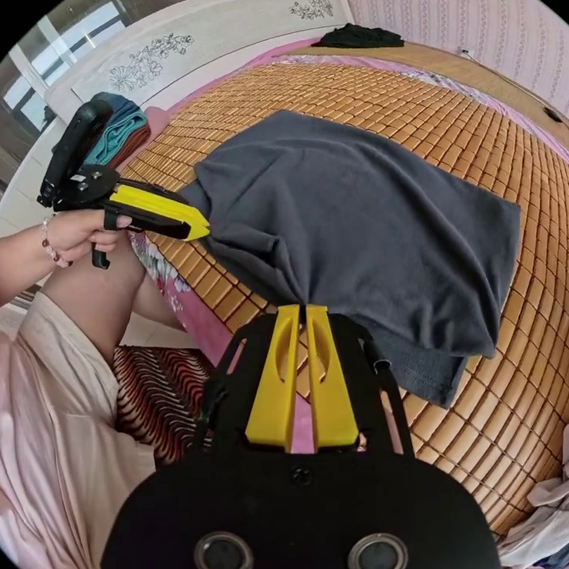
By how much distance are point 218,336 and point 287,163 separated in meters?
0.272

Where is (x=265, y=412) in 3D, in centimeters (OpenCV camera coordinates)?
(-0.7, 4.1, 6.1)

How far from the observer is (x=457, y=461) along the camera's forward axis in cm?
12.3

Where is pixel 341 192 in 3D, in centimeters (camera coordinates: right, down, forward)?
(7.4, -12.5, 27.3)

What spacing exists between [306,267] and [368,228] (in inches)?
3.56

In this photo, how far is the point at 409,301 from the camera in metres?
0.198

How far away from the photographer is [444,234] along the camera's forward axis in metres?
0.208

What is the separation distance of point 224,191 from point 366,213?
216 millimetres

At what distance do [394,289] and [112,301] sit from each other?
1.554 ft

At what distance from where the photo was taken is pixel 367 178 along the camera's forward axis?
274 mm

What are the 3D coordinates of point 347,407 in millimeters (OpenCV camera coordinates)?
(20, 39, 60)

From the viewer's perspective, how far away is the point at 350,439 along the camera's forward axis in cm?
5.1

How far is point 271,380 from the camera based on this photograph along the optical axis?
72 mm

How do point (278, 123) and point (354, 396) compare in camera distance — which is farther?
point (278, 123)

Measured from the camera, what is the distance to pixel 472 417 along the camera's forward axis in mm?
137

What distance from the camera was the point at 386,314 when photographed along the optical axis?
0.199 meters

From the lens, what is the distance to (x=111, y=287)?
35.4 centimetres

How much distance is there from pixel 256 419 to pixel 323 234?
0.740ft

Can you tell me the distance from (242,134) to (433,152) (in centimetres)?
35.8

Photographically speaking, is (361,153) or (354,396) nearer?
(354,396)

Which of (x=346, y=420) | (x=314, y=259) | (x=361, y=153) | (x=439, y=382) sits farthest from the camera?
(x=361, y=153)

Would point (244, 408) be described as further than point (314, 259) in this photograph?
No

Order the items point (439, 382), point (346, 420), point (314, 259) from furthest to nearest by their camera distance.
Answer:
point (314, 259) > point (439, 382) > point (346, 420)
